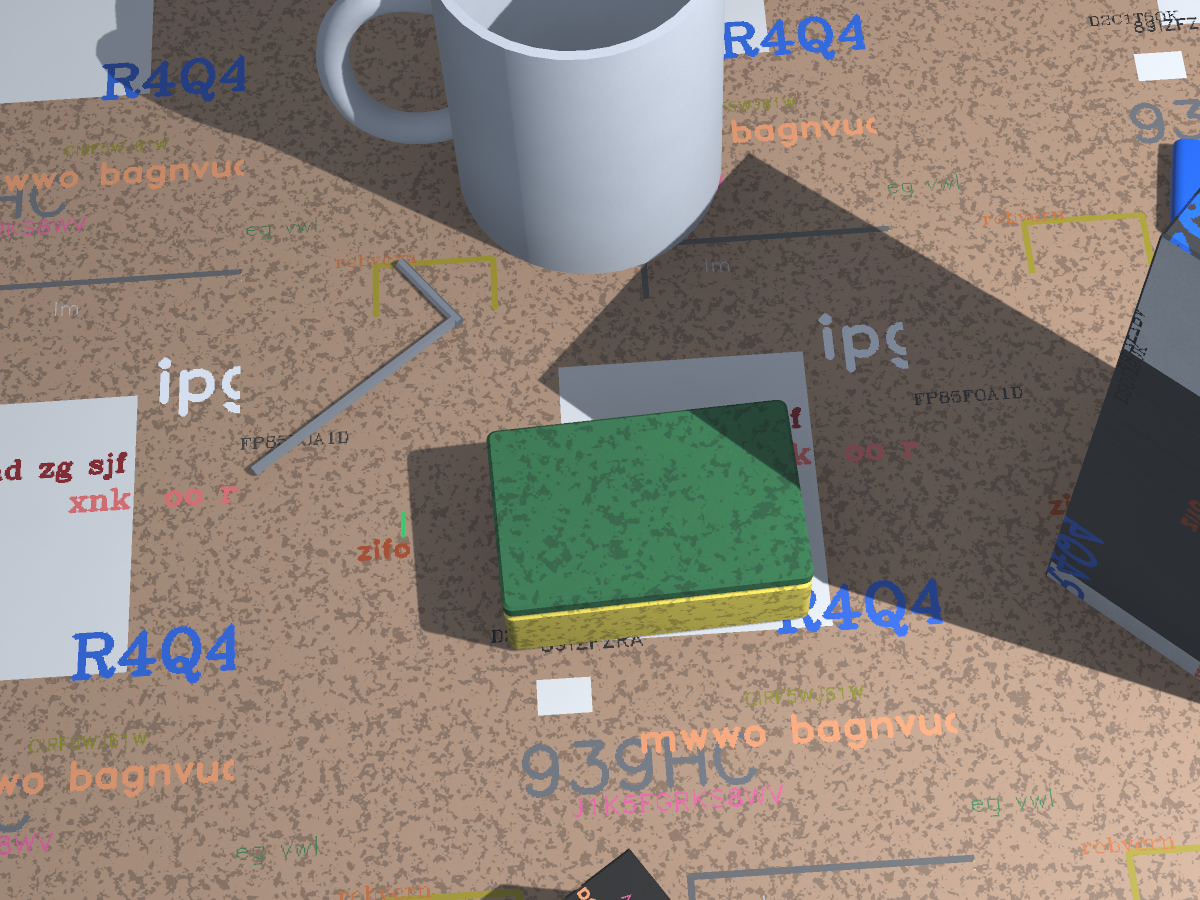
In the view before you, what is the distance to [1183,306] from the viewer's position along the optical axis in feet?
1.697

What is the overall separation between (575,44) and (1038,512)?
21.5 cm

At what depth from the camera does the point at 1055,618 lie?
66.1cm

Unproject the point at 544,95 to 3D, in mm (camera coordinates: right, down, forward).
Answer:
(-15, -98, 636)

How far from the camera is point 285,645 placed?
665 millimetres

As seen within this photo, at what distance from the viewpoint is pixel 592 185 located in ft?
2.212

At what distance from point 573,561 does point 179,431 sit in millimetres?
139

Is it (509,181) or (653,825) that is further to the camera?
(509,181)

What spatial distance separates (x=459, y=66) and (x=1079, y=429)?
0.214 metres

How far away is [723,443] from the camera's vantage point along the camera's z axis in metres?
0.655

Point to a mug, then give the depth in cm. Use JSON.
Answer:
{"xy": [562, 119], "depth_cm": 64.5}

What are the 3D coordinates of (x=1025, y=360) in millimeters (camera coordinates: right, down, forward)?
(130, -27, 699)

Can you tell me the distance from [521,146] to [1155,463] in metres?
0.205

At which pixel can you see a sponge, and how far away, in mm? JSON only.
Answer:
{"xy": [649, 524], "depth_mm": 644}

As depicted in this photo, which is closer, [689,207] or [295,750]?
[295,750]

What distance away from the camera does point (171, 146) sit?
2.449 ft

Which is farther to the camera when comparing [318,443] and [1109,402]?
[318,443]

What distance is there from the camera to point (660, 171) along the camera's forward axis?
68.0 centimetres

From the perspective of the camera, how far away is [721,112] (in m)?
0.703
